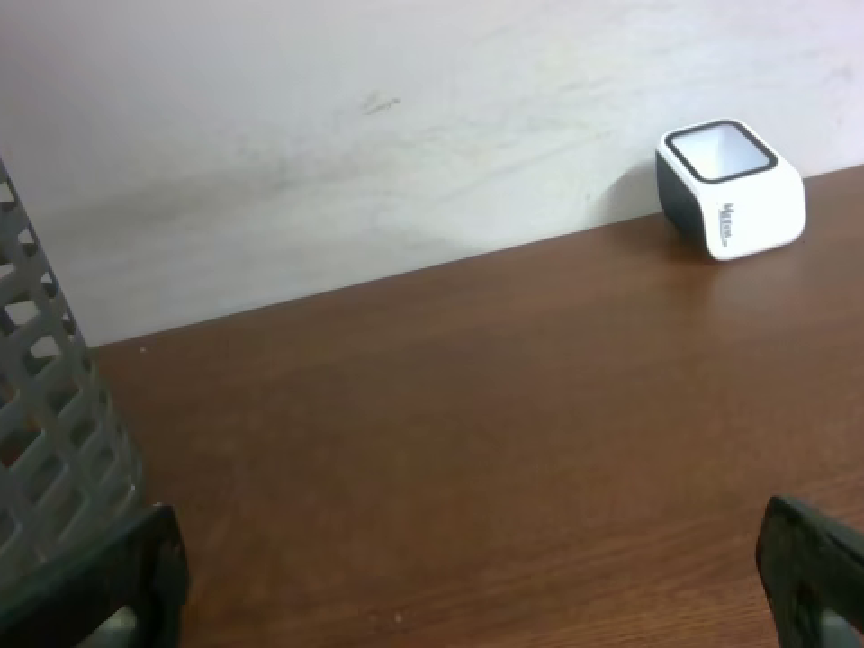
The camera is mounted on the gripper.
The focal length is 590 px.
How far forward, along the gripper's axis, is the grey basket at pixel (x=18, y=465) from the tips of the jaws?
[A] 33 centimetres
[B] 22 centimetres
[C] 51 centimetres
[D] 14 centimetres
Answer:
D
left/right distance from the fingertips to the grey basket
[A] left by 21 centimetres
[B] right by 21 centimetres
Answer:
A
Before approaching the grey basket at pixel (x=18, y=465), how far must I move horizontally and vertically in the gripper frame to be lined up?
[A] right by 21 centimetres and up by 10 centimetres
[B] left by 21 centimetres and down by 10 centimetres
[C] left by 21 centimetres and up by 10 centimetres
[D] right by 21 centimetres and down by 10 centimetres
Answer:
B
